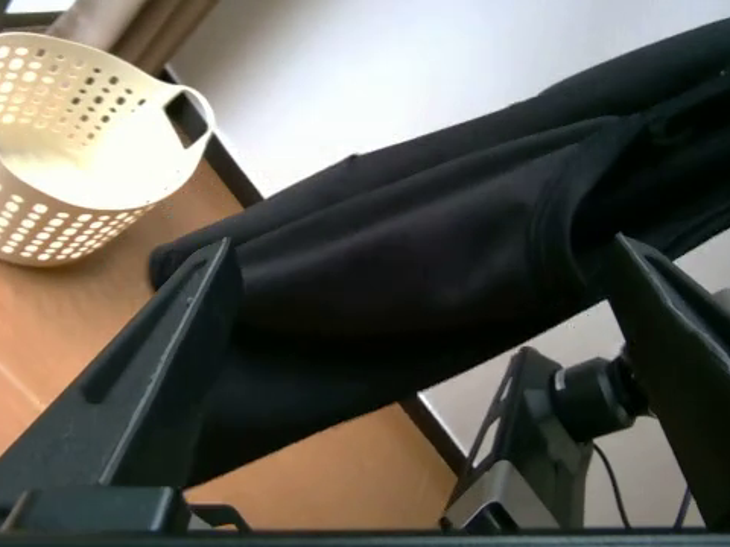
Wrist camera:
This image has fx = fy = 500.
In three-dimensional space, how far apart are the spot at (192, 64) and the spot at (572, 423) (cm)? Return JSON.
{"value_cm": 135.6}
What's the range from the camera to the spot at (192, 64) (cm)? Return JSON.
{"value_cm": 140.6}
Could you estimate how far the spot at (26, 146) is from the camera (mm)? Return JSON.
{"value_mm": 1105}
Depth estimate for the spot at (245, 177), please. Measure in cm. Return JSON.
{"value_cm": 150.0}
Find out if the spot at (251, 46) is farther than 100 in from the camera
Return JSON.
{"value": false}
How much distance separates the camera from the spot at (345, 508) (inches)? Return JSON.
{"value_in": 54.9}
